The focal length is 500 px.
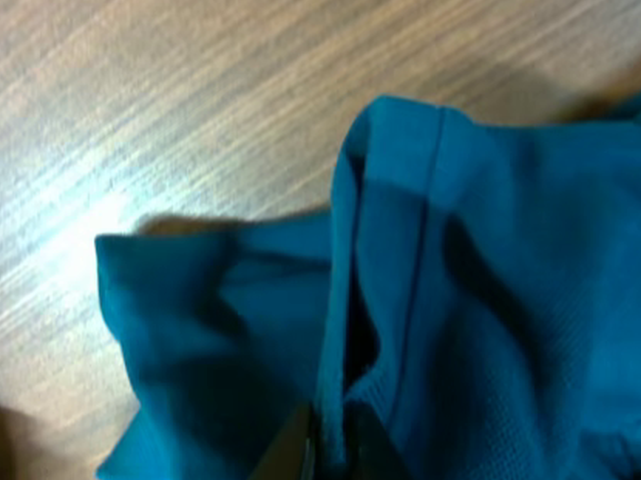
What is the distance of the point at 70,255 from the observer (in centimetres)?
24.3

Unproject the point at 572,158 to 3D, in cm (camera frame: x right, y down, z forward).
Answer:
(9.3, -3.0, 18.1)

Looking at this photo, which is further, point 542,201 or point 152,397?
point 152,397

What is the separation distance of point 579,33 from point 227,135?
14.8 cm

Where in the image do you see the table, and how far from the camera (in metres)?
[76, 110], 0.229 metres

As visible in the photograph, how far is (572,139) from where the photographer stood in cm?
18.3

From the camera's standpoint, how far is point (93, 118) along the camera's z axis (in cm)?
22.9

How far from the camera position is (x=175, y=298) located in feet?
0.744

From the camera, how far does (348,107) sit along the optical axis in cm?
21.1

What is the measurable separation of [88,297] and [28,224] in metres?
0.045

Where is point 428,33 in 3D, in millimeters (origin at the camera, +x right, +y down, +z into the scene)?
(44, -83, 200)

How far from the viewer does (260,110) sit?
216mm

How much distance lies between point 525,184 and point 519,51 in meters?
0.058

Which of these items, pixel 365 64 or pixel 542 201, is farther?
pixel 365 64

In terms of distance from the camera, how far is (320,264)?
0.223 m

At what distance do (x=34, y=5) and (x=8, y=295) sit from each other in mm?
137

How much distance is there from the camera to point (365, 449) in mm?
72

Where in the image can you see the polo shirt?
(538, 263)
